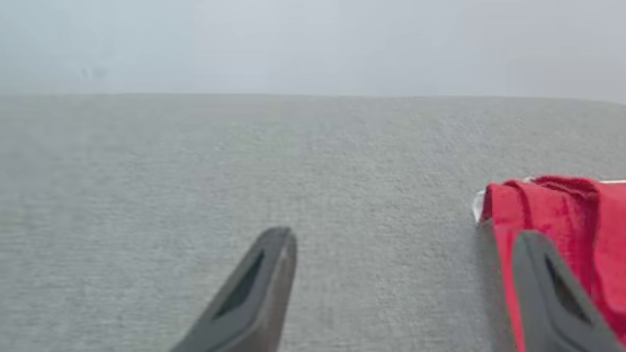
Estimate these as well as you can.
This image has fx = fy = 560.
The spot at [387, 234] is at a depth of 25 cm.
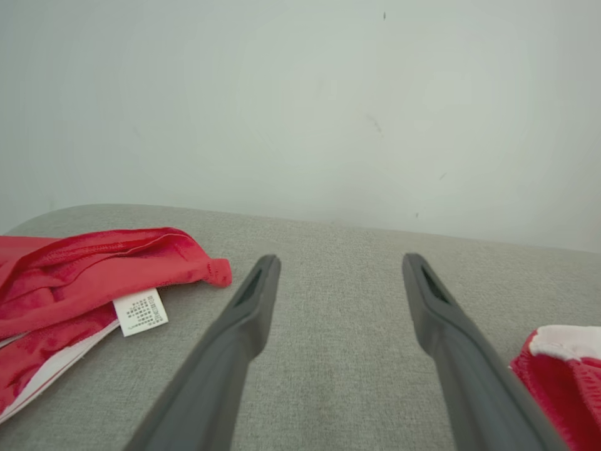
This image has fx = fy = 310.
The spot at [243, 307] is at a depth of 8 cm.
